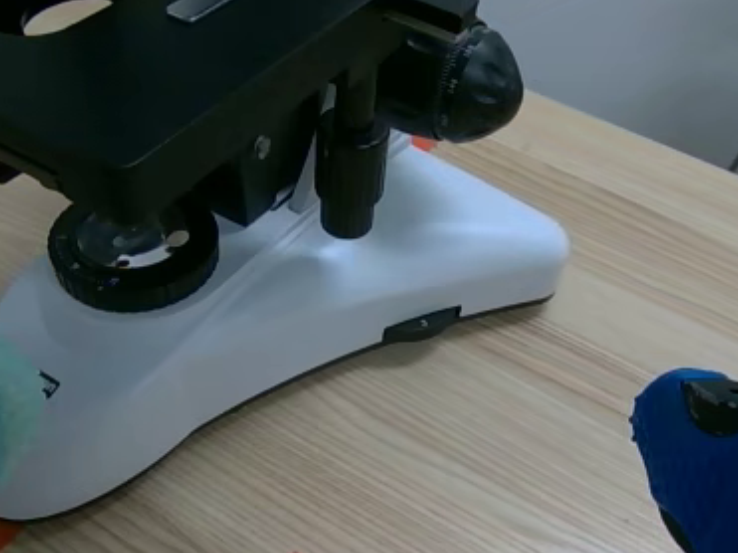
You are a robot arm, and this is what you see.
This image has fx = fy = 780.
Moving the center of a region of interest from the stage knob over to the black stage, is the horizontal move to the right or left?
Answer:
left
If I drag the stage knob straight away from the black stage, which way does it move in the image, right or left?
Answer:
right
